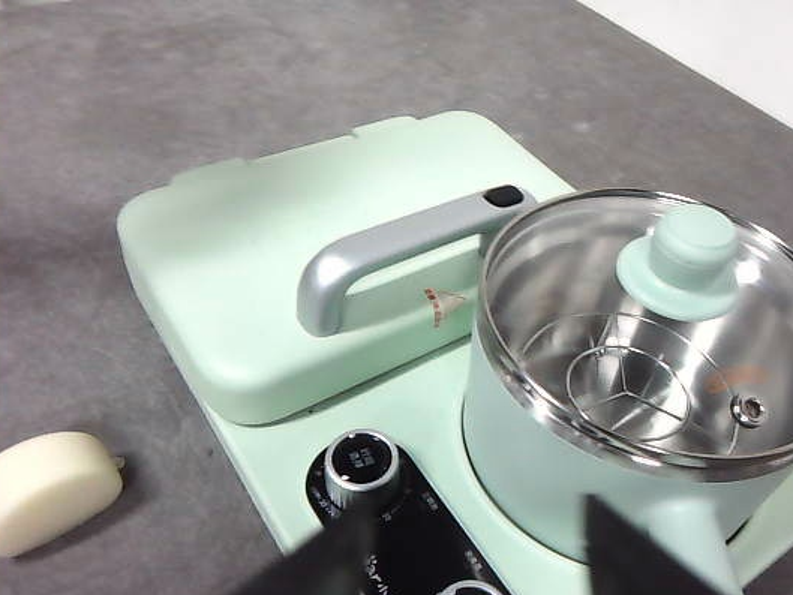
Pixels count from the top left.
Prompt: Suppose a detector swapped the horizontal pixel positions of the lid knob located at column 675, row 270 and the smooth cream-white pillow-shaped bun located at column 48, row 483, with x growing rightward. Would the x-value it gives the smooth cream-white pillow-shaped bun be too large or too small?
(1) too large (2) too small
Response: (1) too large

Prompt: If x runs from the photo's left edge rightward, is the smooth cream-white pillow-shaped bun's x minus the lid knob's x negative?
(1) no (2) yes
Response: (2) yes

